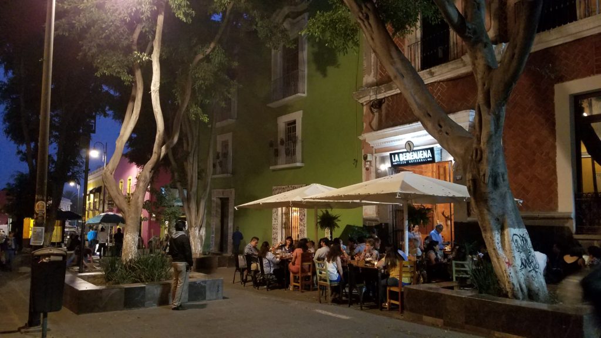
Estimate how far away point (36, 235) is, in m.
7.00
